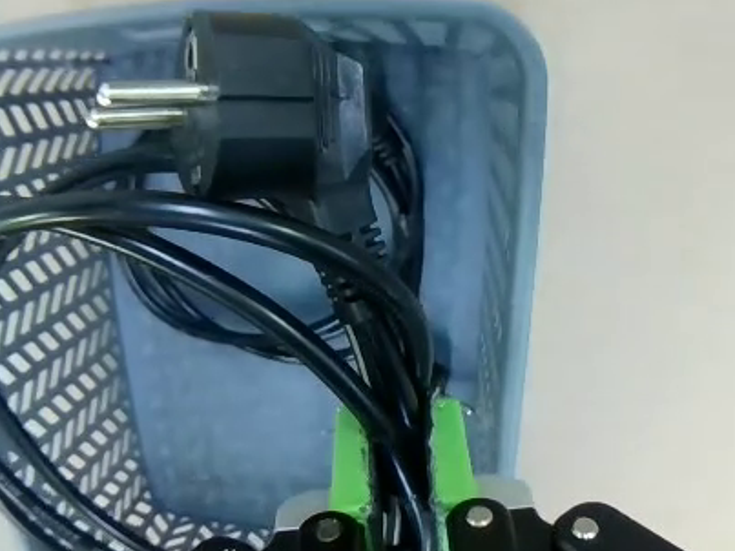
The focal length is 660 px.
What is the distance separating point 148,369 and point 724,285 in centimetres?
32.0

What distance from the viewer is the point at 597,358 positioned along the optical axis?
12.95 inches

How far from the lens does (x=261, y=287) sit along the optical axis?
0.34 m

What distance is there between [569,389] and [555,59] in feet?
0.56

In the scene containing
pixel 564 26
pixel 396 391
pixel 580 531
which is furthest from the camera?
pixel 564 26

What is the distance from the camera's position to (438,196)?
313 mm

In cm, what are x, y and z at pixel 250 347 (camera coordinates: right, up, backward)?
(-6.1, -3.7, -34.3)

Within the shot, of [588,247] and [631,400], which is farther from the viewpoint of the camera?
[631,400]

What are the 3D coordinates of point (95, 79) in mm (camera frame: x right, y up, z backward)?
(-140, 100, -311)

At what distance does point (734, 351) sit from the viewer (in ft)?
1.03

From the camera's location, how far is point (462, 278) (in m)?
0.32

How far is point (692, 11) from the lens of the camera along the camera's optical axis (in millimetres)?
266

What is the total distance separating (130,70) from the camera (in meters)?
0.31

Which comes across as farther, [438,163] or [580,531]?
[438,163]

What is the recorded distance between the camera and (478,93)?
29.3cm

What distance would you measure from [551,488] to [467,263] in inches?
5.75

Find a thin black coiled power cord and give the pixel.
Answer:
(163,312)

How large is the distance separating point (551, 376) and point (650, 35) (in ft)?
0.59

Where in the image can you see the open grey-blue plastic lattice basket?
[511,168]
